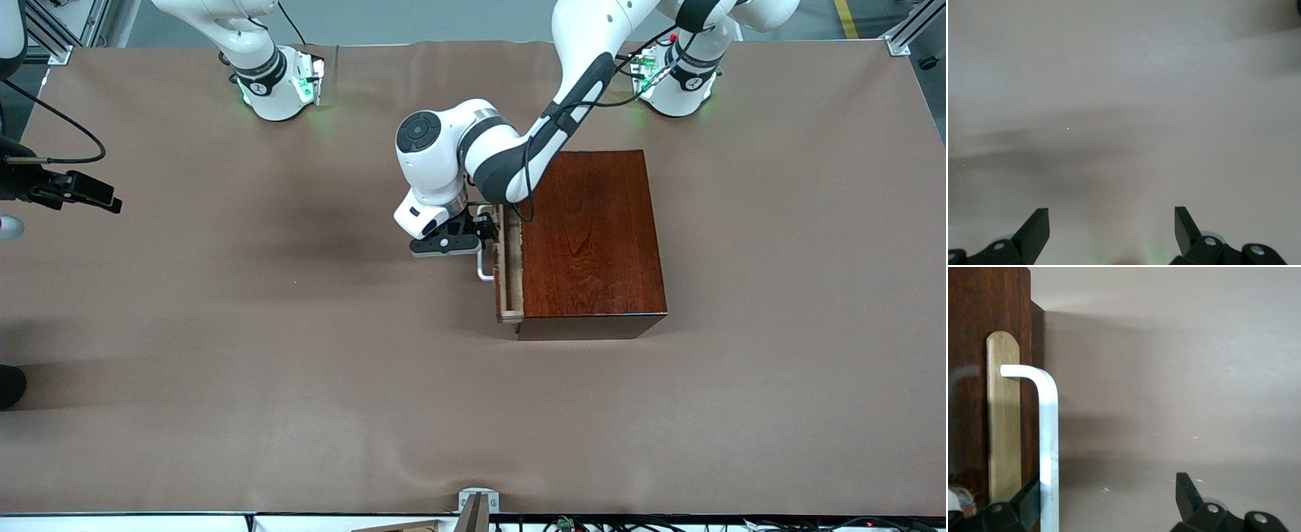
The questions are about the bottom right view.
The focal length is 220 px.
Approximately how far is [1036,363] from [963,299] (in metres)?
0.168

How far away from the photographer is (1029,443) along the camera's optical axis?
165 mm

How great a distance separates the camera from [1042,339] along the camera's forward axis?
0.942 ft

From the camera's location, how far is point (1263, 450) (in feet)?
0.832

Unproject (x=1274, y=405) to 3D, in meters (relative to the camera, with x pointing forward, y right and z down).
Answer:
(0.250, 0.177, 0.008)

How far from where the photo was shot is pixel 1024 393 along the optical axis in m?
0.161

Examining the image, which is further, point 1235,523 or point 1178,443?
point 1178,443

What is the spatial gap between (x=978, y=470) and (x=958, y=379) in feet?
0.177

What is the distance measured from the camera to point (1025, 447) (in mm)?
161

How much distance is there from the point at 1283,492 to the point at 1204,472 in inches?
3.68

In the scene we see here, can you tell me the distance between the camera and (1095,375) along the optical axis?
279mm

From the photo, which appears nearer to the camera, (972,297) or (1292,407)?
(972,297)

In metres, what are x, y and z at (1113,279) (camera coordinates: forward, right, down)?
(0.272, -0.014, -0.152)

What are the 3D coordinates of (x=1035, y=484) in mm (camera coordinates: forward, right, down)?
(131, -54, 52)

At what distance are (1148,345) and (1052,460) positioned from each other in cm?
18.9

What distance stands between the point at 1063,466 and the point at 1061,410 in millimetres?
75

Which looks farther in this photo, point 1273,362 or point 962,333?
point 1273,362

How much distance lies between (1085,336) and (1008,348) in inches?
5.74

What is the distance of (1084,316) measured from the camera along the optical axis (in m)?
0.279

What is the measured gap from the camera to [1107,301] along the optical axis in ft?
0.900

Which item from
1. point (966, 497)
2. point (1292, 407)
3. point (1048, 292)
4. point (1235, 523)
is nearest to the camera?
point (1235, 523)

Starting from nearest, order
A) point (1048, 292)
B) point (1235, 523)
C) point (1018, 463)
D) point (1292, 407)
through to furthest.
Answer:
1. point (1235, 523)
2. point (1018, 463)
3. point (1292, 407)
4. point (1048, 292)

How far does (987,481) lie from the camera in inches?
5.18
